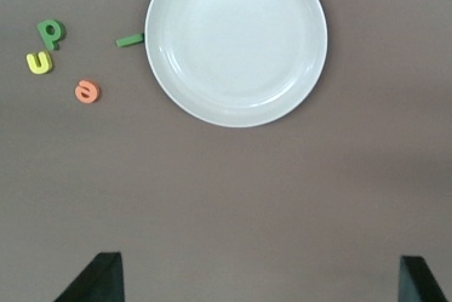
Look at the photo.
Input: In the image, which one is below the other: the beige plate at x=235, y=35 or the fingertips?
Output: the fingertips
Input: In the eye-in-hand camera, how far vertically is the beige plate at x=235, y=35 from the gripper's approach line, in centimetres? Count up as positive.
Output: +8.4
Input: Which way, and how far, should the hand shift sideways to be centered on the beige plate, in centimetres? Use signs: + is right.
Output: -5.4
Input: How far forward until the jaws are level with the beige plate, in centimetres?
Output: 37.8
